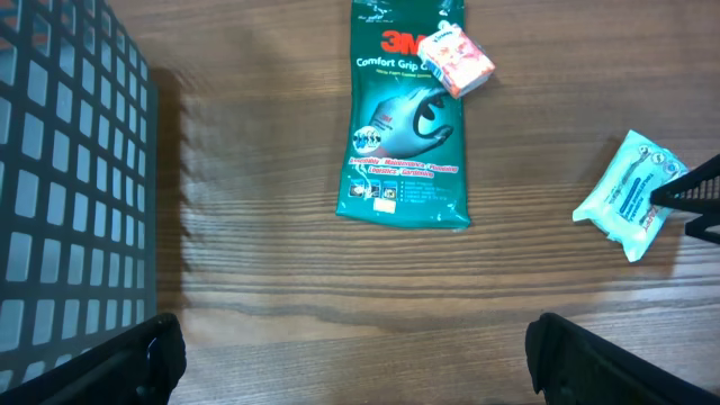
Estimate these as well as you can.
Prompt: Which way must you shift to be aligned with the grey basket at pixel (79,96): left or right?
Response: left

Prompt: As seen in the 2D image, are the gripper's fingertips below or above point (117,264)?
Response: below

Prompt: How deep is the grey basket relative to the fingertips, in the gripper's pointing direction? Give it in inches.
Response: approximately 7.9 inches

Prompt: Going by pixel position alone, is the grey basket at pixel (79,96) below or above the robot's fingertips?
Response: above

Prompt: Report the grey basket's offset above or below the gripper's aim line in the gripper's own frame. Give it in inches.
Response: up: 1.0 inches

